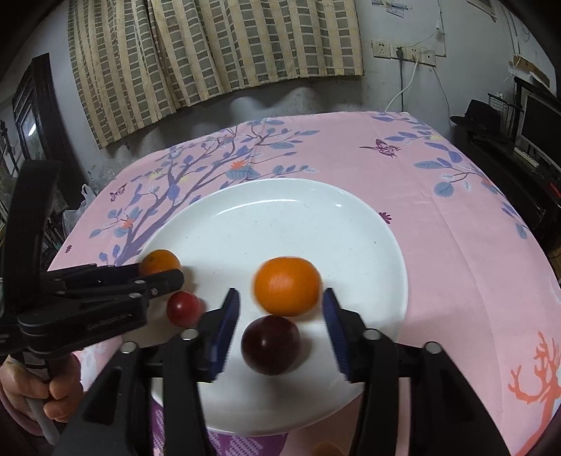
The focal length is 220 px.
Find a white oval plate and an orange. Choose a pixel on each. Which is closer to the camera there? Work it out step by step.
White oval plate: pixel (242, 225), depth ≈ 24.5 cm
Orange: pixel (287, 284), depth ≈ 12.6 cm
Compare the depths: 12.6 < 24.5
Closer: orange
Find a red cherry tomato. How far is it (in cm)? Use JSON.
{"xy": [184, 306], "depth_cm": 15.3}
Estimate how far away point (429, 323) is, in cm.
13.1
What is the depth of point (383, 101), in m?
0.78
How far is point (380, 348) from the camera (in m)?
0.07
